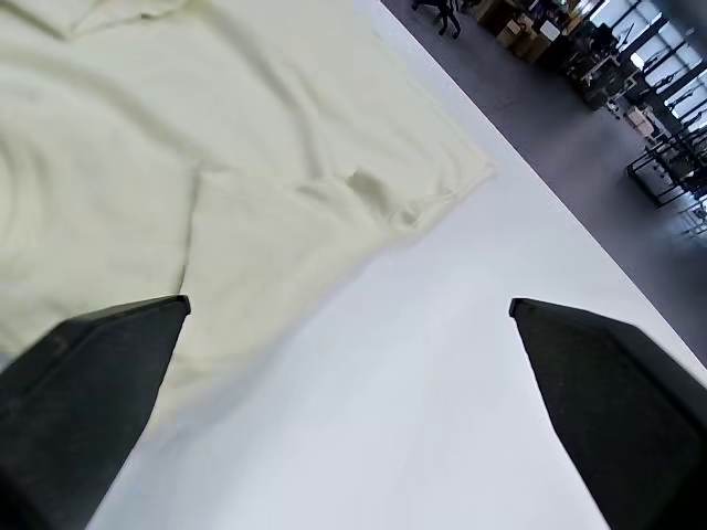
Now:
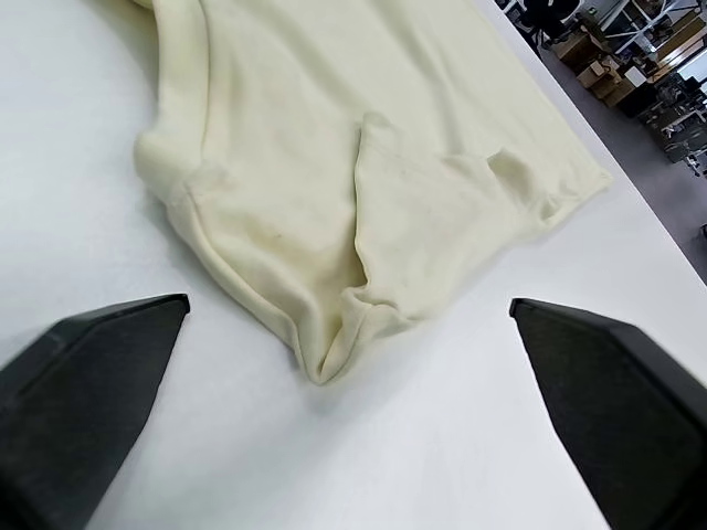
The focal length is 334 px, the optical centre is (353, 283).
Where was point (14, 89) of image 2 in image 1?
out of view
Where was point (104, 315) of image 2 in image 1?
on the gripper
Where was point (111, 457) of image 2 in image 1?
on the gripper
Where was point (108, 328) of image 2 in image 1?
on the gripper
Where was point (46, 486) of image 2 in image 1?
on the gripper
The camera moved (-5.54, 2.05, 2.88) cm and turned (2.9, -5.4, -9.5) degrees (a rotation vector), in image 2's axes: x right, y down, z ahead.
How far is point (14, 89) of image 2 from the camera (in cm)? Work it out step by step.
In image 1: out of view, so can't triangulate
Depth by eye: about 10.3 cm
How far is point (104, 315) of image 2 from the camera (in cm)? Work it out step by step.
In image 1: it moves with the camera, so can't triangulate
Depth by eye: about 6.7 cm
